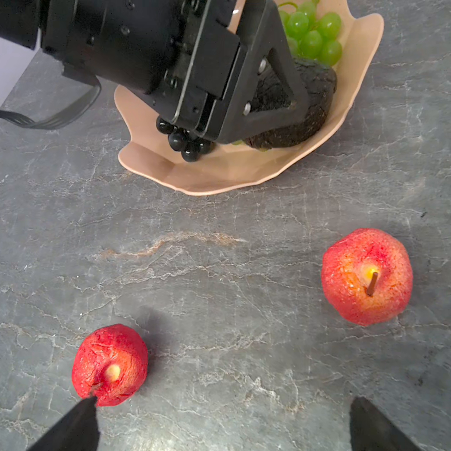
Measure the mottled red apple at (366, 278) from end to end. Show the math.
Real size ~ 5.4 cm
Endpoints: (330, 302), (406, 253)
Size in pixels = sqrt((406 - 330)**2 + (302 - 253)**2) = 90 px
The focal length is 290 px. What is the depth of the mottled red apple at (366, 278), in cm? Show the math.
Depth = focal length * real size / size in pixels = 290 * 5.4 / 90 = 17.4 cm
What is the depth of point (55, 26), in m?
0.123
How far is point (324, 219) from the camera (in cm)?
25.2
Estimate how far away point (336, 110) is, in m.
0.233
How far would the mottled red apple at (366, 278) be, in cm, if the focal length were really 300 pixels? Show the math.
Depth = focal length * real size / size in pixels = 300 * 5.4 / 90 = 18.0 cm
